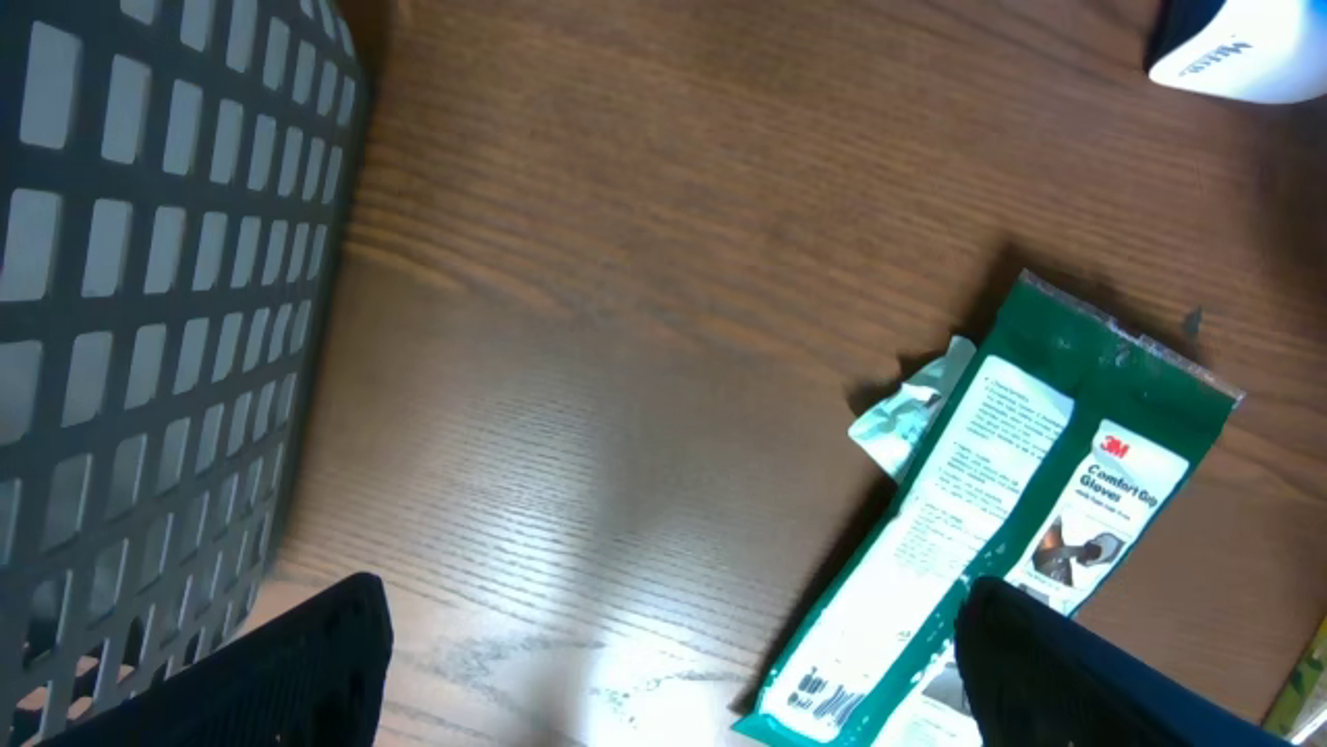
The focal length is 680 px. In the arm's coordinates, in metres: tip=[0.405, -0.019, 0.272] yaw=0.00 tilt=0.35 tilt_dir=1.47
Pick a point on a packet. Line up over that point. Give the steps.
Packet: at (1081, 422)
Going straight down, the gripper lands at: (647, 379)
Error right in the picture ≈ 0.219 m
Error up in the picture ≈ -0.015 m
Picture right, in the arm's axes = (cos(yaw), sin(yaw)) = (cos(0.00), sin(0.00)) = (1.000, 0.000)
Picture up, in the arm's axes = (-sin(yaw), cos(yaw)) = (0.000, 1.000)
Move = error right * picture right + error up * picture up = 0.219 * (1.000, 0.000) + (-0.015) * (0.000, 1.000) = (0.219, -0.015) m
Goal = tip + move = (0.405, -0.019) + (0.219, -0.015) = (0.624, -0.034) m
Distance to move = sqrt(0.219^2 + (-0.015)^2) = 0.220 m
Lined up before the move (within 0.02 m)? 0.220 >= 0.02, so no
